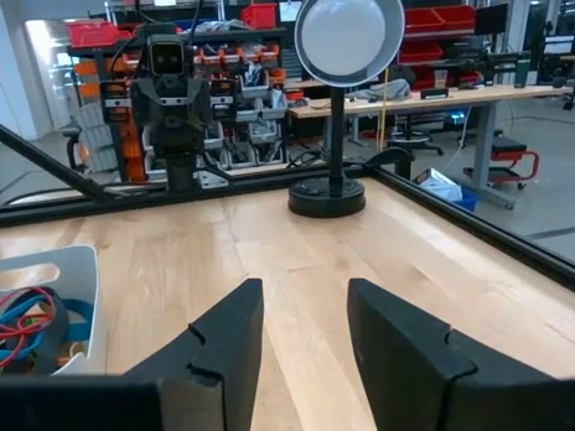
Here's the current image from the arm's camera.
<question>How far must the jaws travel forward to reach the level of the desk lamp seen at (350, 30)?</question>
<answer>40.7 centimetres.</answer>
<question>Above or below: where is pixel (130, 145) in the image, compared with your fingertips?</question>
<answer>Above.</answer>
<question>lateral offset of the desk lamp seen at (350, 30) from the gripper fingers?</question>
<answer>Right 8.5 centimetres.</answer>
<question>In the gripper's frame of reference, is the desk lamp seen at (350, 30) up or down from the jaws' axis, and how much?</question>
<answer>Up 10.2 centimetres.</answer>
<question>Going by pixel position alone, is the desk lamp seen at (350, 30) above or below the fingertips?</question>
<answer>Above.</answer>
